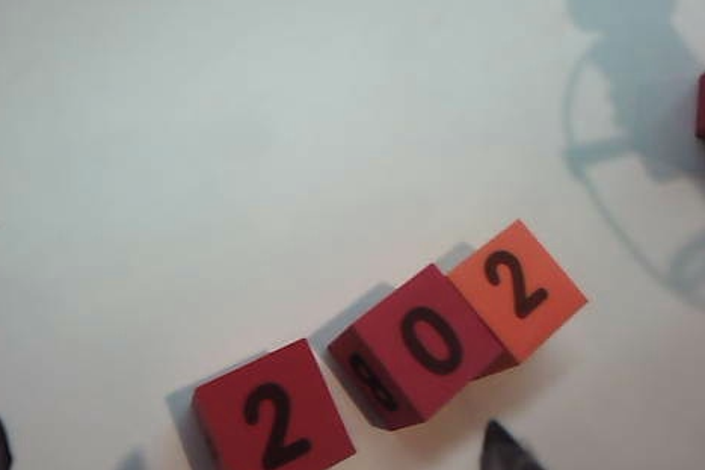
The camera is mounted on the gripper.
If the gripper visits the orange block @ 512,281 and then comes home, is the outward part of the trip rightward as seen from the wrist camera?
yes

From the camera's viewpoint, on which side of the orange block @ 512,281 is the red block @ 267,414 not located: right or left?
right

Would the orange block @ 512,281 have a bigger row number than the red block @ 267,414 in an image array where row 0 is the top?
no

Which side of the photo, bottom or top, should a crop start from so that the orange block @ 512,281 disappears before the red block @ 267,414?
top

